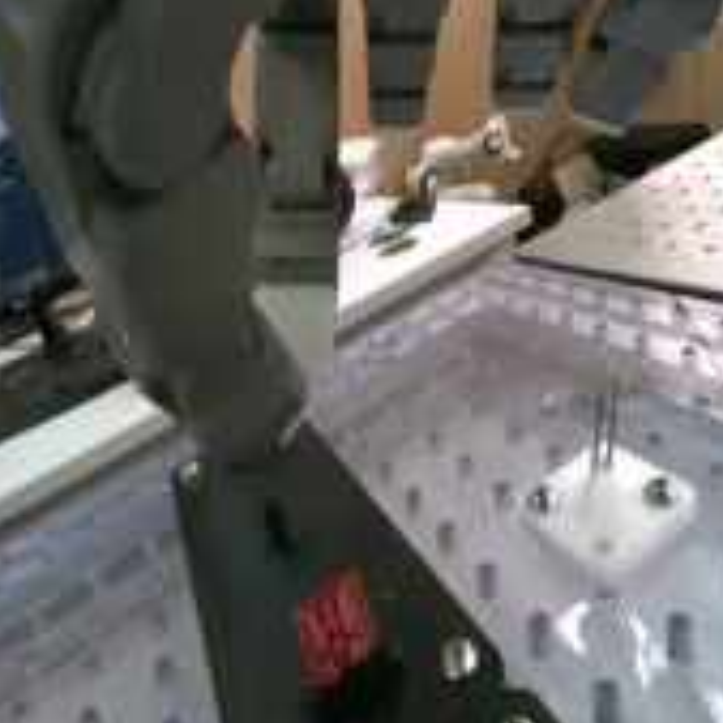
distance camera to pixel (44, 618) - 25.8 centimeters
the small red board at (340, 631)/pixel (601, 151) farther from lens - pixel (601, 151)
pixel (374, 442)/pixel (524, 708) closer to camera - pixel (524, 708)
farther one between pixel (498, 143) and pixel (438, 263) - pixel (498, 143)
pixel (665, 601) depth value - 15.8 centimeters
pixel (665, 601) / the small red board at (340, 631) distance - 8.8 centimeters
